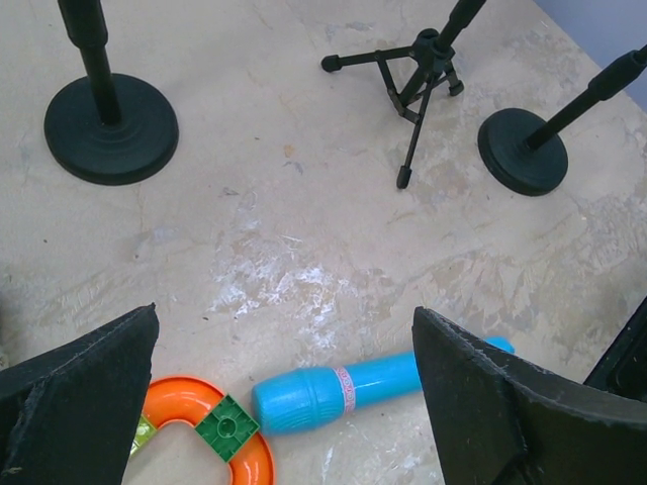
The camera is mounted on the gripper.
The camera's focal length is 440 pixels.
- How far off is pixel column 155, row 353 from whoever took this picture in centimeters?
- 32.6 centimetres
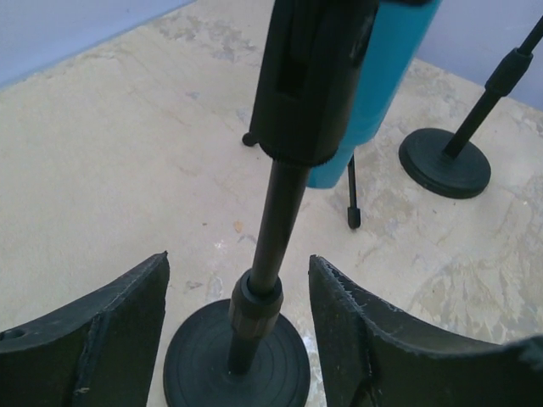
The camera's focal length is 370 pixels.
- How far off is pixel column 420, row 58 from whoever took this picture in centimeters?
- 64.2 centimetres
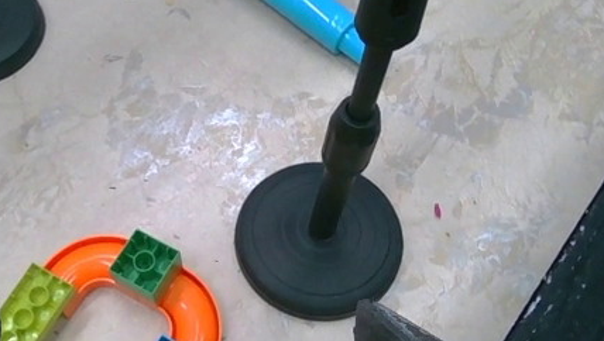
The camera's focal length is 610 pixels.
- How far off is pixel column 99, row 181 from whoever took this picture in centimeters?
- 41.6 centimetres
